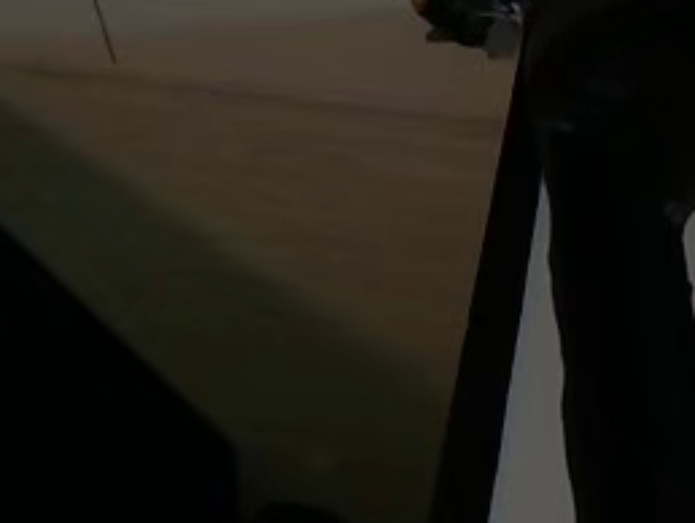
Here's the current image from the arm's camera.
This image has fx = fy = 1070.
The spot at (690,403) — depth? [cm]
Roughly 6.2 centimeters
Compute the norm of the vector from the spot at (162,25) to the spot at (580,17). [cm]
Roughly 67.8 centimeters
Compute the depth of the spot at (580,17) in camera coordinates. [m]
Roughly 0.059 meters
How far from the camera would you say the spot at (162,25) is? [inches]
Roughly 27.9 inches
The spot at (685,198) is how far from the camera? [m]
Roughly 0.065 meters
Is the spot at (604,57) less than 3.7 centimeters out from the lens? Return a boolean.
False
